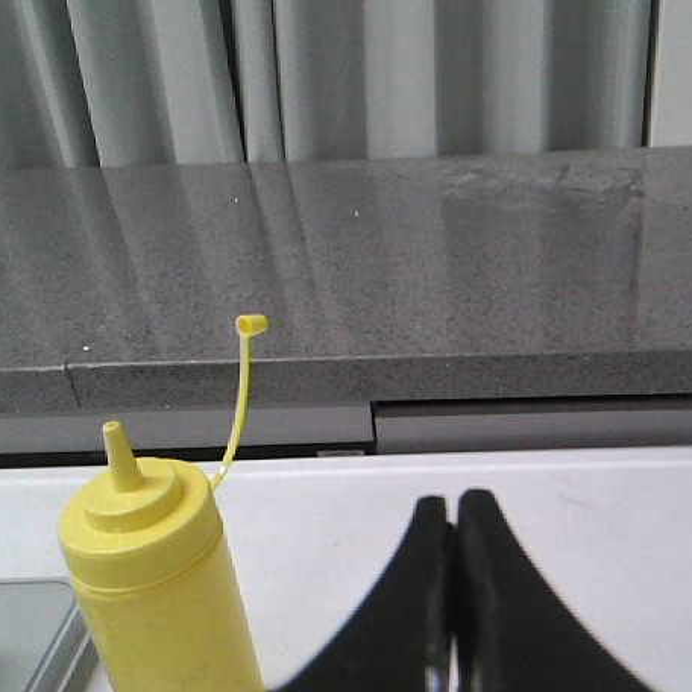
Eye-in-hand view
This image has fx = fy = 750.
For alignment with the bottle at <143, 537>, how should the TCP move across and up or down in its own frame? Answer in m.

0.126 metres left, 0.102 metres down

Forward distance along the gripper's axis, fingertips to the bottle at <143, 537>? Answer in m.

0.151 metres

